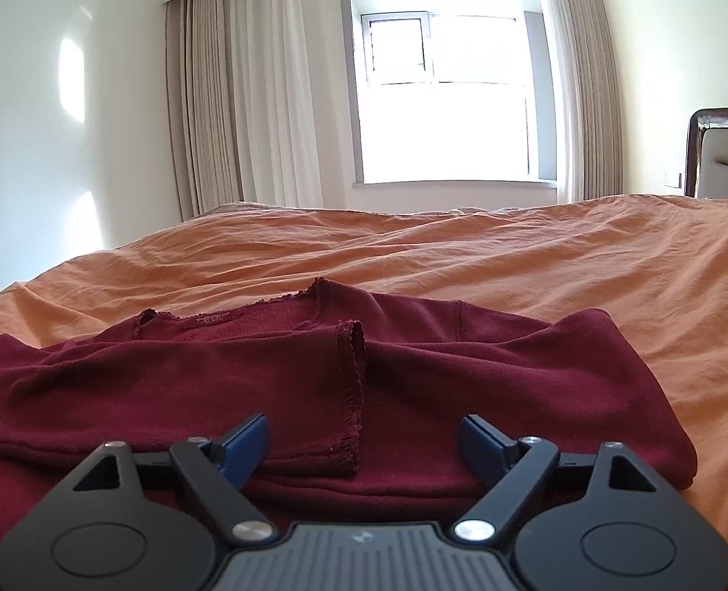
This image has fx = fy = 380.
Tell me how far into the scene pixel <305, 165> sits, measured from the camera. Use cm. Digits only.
250.5
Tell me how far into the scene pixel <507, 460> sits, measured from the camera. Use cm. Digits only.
9.4
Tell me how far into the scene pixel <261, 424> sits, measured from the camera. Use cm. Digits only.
12.5
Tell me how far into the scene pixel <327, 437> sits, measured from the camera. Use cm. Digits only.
13.9
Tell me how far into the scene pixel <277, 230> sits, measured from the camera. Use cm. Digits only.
52.2
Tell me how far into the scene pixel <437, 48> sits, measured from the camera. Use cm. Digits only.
276.4
